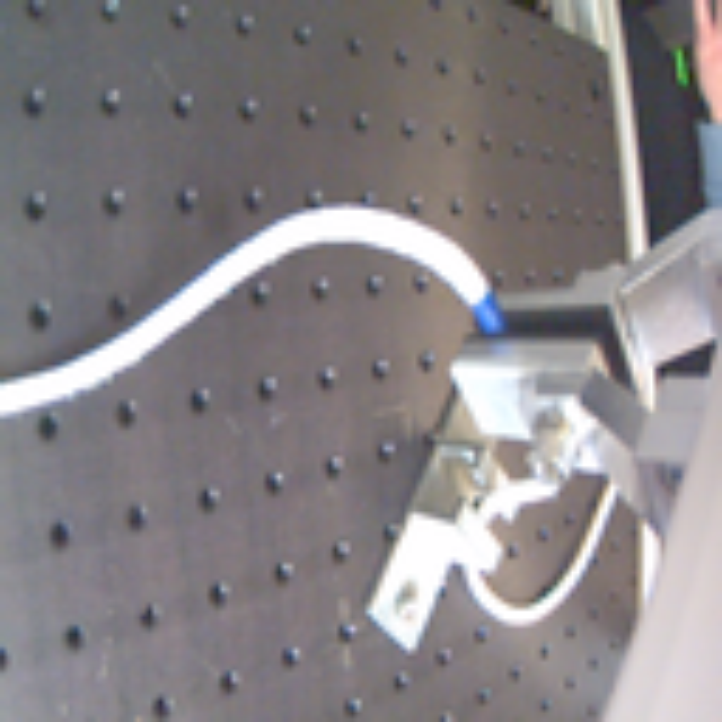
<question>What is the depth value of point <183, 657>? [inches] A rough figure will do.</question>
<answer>7 in</answer>
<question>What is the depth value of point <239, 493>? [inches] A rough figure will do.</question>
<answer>8 in</answer>
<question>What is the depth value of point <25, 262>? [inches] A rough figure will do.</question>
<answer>6 in</answer>
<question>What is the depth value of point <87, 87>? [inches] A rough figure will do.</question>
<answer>7 in</answer>
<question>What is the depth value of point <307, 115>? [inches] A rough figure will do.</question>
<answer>9 in</answer>
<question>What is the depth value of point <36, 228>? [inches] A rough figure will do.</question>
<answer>6 in</answer>
